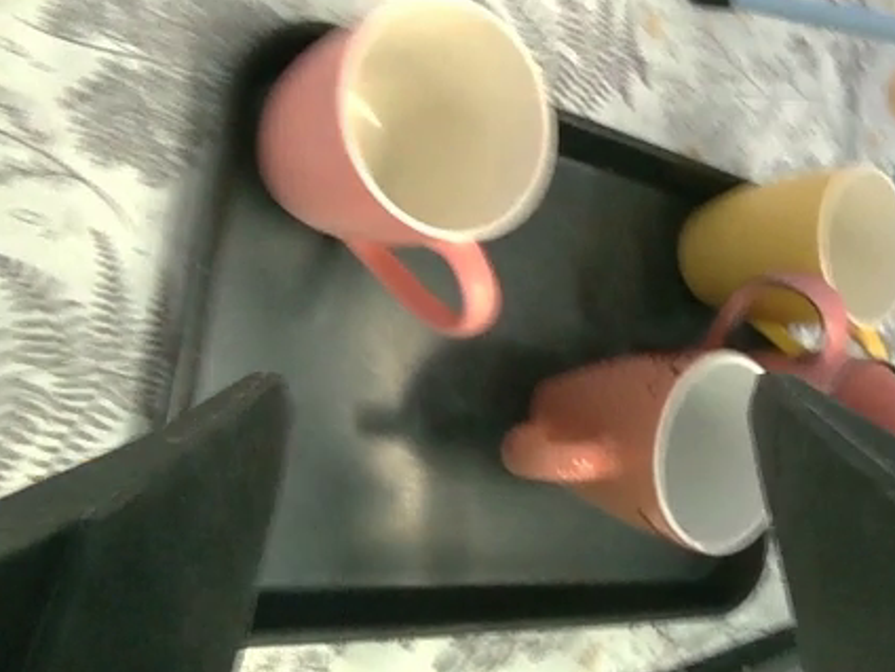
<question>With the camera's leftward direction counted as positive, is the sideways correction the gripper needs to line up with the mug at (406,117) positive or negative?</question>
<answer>positive</answer>
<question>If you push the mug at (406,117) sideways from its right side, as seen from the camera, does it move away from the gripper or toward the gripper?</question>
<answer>away from the gripper</answer>
